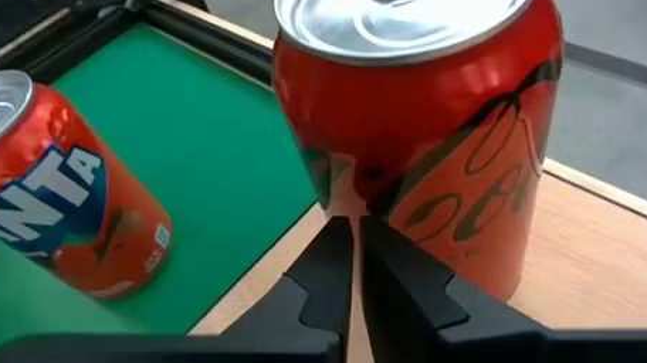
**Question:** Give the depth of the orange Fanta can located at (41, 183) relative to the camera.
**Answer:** That's 19.0cm.

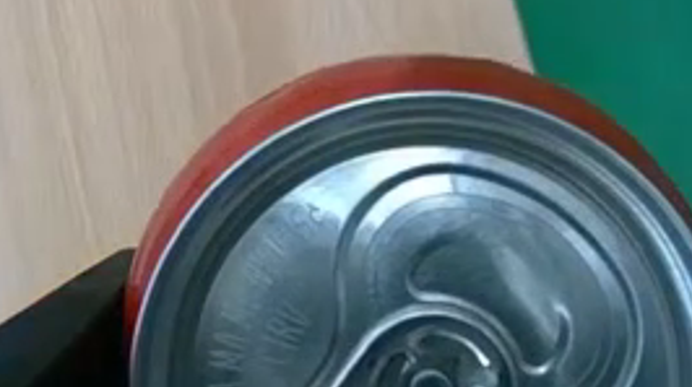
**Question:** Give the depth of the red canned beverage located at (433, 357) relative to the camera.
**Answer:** That's 8.1cm.

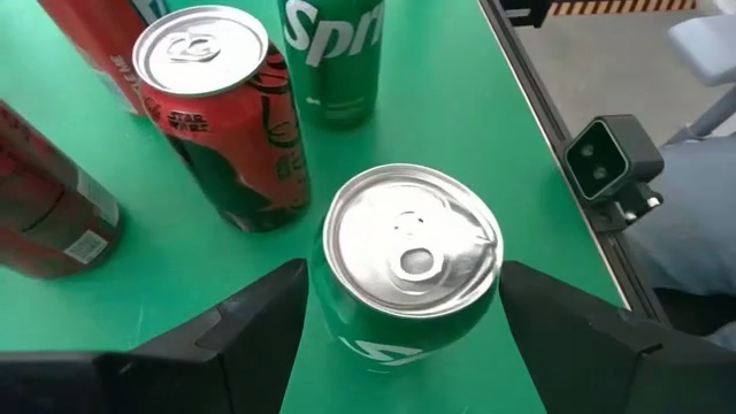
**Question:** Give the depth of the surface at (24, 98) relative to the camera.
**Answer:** That's 29.2cm.

